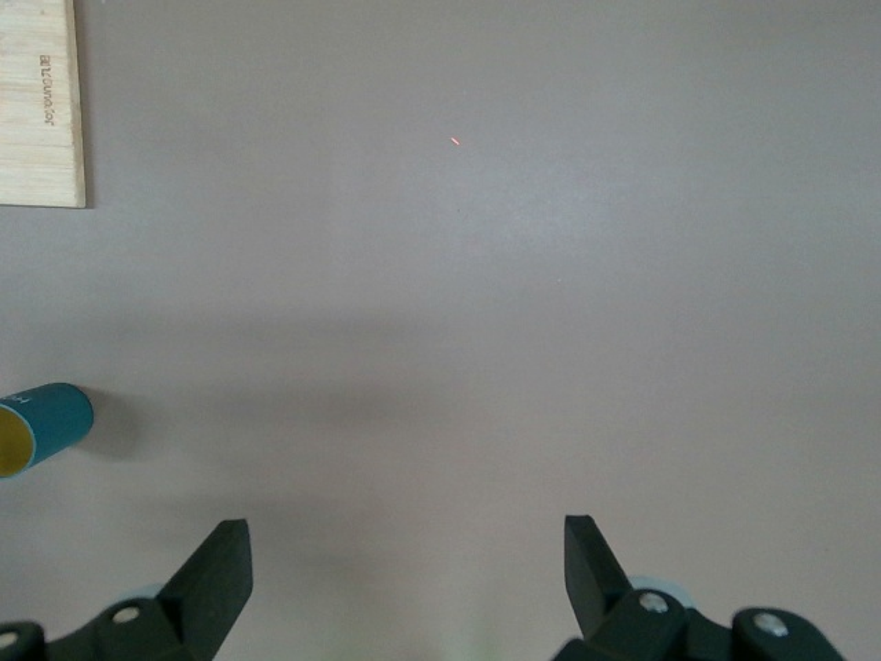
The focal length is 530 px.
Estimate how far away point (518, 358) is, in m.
0.626
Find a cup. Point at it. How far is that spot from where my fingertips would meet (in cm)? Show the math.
Where the fingertips would meet: at (408, 526), depth: about 16.4 cm
Cup: at (43, 426), depth: about 54.3 cm
Ahead = object depth - fingertip depth = 54.3 - 16.4 = 37.9 cm
Right of the fingertips: about -40.2 cm
Down from the fingertips: about 3.7 cm
Total distance = sqrt(ahead^2 + right^2 + down^2) = sqrt(37.9^2 + (-40.2)^2 + 3.7^2) = 55.4 cm
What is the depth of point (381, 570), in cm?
66.6
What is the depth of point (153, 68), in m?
0.574
